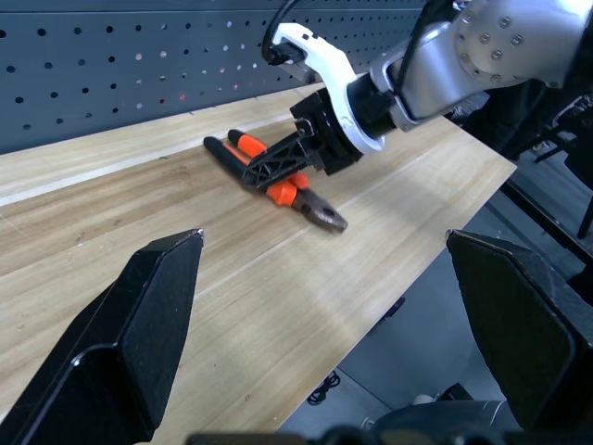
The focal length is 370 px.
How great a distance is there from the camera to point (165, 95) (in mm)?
363

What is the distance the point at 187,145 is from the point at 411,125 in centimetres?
21.3

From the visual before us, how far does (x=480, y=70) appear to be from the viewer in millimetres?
233

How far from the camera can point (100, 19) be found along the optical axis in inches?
10.83

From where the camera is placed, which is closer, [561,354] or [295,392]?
[561,354]

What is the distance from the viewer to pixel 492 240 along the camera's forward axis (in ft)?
0.289

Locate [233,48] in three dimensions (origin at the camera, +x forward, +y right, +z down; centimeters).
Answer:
(38.5, -6.6, -18.5)

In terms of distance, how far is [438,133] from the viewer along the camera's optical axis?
550 mm

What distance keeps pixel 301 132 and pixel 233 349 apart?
173 mm

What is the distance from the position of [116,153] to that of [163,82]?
8.4 cm

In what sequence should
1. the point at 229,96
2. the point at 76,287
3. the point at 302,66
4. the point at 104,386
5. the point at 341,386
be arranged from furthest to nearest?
1. the point at 341,386
2. the point at 229,96
3. the point at 302,66
4. the point at 76,287
5. the point at 104,386

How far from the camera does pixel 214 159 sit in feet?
1.176

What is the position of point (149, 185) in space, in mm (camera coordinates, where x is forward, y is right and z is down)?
(313, -125, -32)

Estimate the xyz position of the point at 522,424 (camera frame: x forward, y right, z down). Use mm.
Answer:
(70, 44, 39)

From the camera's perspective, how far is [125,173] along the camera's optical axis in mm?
314

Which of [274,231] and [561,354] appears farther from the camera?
[274,231]

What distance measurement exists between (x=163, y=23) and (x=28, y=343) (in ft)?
0.874

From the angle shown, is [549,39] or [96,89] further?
[96,89]

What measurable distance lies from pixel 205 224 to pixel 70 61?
0.162 m

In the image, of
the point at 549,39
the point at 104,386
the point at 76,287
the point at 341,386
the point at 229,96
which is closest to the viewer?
the point at 104,386

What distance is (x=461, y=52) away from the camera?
0.763 ft

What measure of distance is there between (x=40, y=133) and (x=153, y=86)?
105 millimetres

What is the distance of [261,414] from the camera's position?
21.4cm
